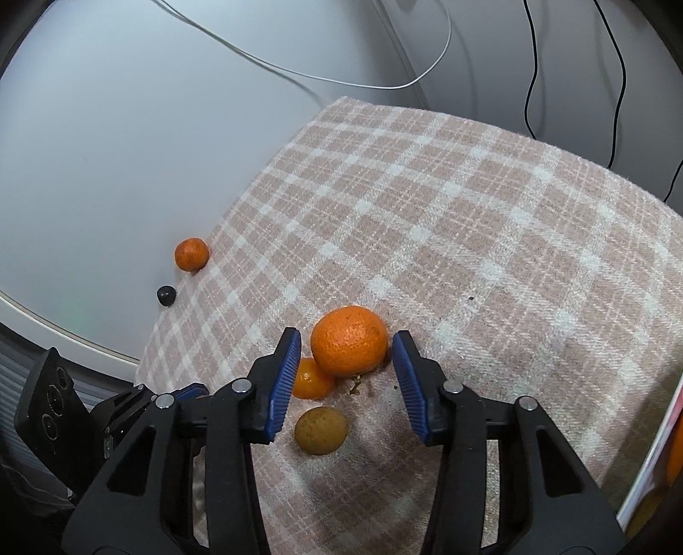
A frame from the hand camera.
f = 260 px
The actual distance between the surface at column 289, row 482 and the surface at column 374, row 377 is close to 3.1 inches.
The surface at column 345, row 469 is at a depth of 4.0 inches.
The additional distance from the camera to the surface at column 449, row 106, beyond the surface at column 285, row 271, is 6.6 inches.
Measured from the camera, the surface at column 324, row 226 is 7.5 inches away.
The surface at column 285, row 213 has a depth from the camera of 8.9 inches.
The surface at column 374, row 377 is at a depth of 4.7 inches.
